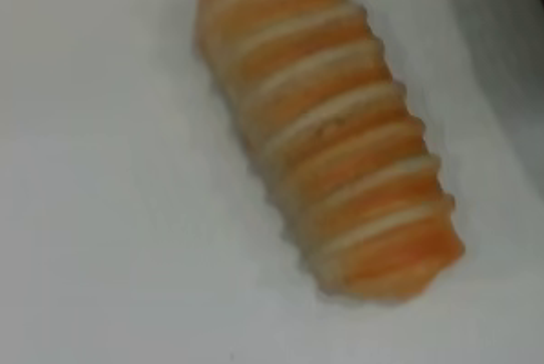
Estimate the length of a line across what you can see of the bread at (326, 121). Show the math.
True size ≈ 6.6 cm
Edges: (250, 160), (402, 84)
Size in the image = √((402 − 250)² + (160 − 84)²) = 170 px
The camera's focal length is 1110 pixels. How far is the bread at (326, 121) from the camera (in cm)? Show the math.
Depth = focal length × true size ÷ size in the image = 1110 × 6.6 ÷ 170 = 43.1 cm
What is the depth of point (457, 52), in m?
0.466
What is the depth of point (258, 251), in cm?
43.8
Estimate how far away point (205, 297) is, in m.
0.432
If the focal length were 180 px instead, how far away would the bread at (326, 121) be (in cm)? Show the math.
Depth = focal length × true size ÷ size in the image = 180 × 6.6 ÷ 170 = 7.0 cm
